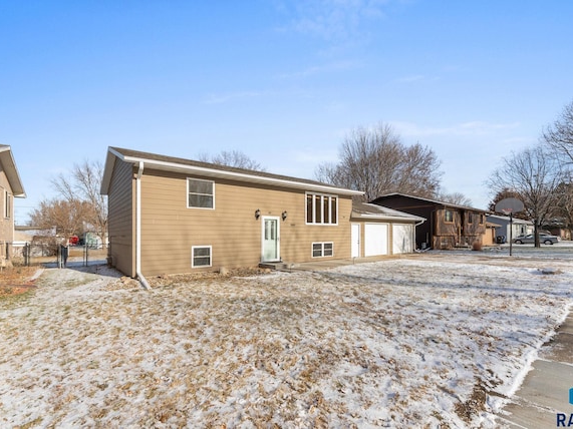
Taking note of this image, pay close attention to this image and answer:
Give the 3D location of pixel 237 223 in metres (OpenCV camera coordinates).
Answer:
(-1.85, 0.32, 11.12)

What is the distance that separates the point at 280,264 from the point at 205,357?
25.8 feet

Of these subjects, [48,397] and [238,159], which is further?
[238,159]

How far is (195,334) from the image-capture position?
4473 mm

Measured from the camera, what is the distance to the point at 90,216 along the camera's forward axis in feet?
96.2

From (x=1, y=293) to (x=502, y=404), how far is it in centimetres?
975

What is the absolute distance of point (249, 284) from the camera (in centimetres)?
842

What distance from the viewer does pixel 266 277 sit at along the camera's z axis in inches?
382

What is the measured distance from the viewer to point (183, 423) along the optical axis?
2.48 metres

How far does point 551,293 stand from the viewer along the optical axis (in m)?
7.83

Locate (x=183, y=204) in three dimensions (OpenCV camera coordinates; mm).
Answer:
(-3396, -311, 9737)

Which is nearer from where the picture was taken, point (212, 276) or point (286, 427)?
point (286, 427)

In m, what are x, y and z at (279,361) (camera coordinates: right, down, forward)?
(-0.09, 1.78, 3.63)

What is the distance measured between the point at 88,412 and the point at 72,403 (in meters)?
0.27

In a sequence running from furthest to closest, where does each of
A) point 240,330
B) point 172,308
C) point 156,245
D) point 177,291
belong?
point 156,245
point 177,291
point 172,308
point 240,330

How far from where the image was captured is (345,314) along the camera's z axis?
5.59 meters

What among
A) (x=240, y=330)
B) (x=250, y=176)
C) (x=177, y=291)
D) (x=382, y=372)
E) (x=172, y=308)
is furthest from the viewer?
(x=250, y=176)

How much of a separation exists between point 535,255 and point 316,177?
22.5m

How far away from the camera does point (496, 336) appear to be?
4.66m

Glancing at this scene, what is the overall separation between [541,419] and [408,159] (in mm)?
32087

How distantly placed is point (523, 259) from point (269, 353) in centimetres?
1854

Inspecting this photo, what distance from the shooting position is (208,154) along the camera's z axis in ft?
121

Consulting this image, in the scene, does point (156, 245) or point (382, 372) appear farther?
point (156, 245)
